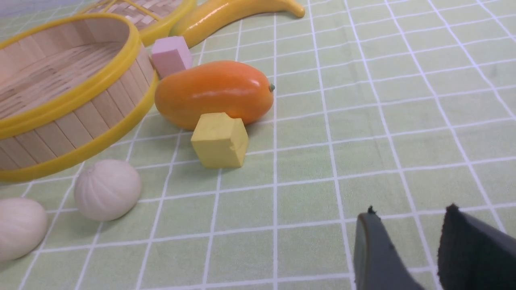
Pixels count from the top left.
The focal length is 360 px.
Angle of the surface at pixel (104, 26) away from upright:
9°
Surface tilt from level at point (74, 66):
2°
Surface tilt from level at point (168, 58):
83°
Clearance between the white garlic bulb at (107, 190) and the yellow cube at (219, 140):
50 mm
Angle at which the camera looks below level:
42°
